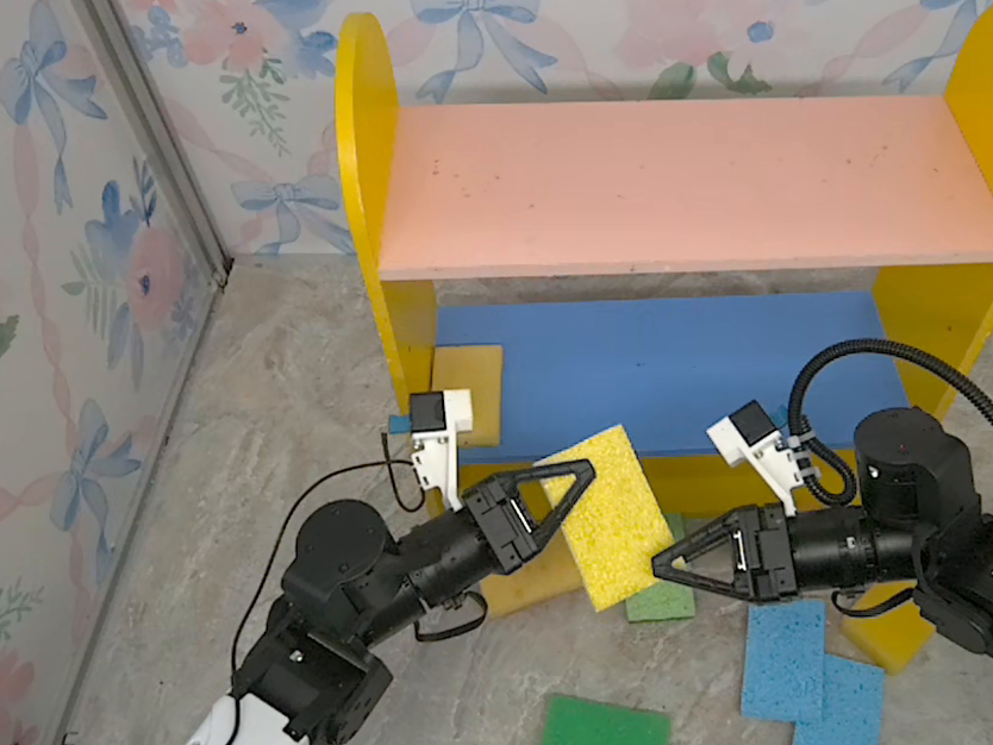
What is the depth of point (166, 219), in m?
1.15
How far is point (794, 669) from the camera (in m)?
0.86
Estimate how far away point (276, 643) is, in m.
0.59
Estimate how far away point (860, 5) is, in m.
0.99
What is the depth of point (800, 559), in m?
0.62
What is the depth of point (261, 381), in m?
1.11
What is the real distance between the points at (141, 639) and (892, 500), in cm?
75.1
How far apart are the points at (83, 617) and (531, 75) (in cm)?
78.2
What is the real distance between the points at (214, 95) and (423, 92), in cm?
24.9
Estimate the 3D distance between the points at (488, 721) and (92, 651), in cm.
43.7
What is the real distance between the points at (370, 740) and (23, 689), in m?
0.34
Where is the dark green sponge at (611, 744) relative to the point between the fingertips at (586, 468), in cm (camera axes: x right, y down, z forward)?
2.2, 27.2, 13.4
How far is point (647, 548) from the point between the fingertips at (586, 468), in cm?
7.6
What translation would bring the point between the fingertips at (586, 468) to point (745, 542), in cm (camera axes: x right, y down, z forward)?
11.1, 4.2, -6.9
